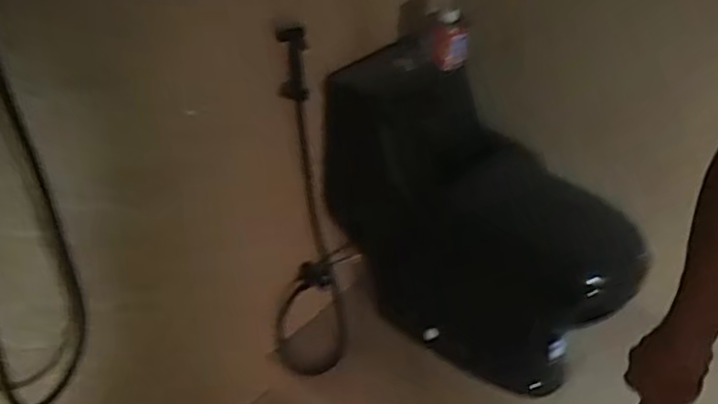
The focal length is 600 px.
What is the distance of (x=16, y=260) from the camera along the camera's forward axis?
0.873 m

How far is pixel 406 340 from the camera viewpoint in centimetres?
143.1

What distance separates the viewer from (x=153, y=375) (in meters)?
1.143

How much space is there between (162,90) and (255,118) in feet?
0.595

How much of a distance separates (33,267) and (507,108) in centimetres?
111.8

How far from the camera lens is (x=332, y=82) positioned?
3.865 ft

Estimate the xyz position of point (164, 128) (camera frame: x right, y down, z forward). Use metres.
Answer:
(-0.362, -0.137, 1.123)

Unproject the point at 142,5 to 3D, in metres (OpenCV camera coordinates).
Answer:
(-0.362, -0.327, 1.004)

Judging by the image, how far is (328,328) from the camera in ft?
4.910

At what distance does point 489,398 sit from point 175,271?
2.250 ft

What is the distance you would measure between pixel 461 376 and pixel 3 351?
87.4 cm

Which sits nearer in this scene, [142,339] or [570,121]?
[142,339]

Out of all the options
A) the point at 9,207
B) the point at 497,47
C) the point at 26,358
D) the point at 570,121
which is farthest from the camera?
the point at 570,121

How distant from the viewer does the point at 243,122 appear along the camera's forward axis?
1164 millimetres

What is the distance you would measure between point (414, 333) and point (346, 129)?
537 millimetres

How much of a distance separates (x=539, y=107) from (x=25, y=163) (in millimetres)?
1224

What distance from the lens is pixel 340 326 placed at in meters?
1.503

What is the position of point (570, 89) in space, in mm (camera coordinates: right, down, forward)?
(568, -303, 1616)

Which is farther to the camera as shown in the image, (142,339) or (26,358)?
(142,339)

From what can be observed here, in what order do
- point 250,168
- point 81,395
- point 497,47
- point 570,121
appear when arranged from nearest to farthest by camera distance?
point 81,395 → point 250,168 → point 497,47 → point 570,121

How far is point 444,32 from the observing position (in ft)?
4.178

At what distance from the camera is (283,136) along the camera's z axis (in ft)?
4.071
